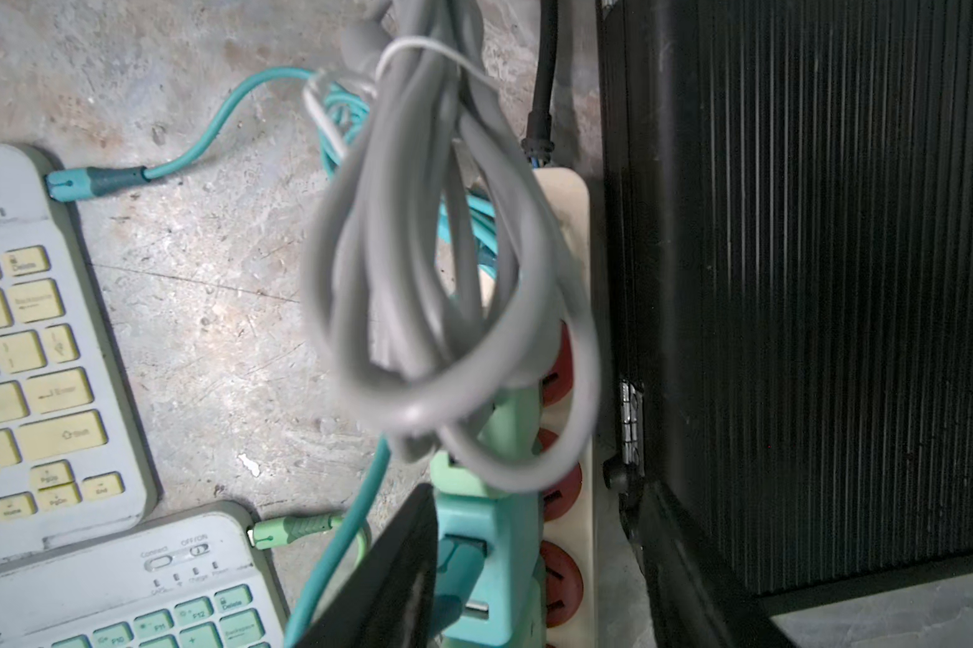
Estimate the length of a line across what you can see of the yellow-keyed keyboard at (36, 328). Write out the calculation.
True size ~ 14.5 cm
Opposite edges: (36, 169), (36, 550)
Apparent size = 550 - 169 = 381 px
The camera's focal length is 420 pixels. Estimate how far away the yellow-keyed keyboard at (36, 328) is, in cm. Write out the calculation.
Distance from the camera = focal length * true size / apparent size = 420 * 14.5 / 381 = 16.0 cm
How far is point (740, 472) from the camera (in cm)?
14.9
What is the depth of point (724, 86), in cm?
13.1
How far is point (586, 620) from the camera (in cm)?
16.9
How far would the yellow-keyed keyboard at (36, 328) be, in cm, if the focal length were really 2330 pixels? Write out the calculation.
Distance from the camera = focal length * true size / apparent size = 2330 * 14.5 / 381 = 88.7 cm
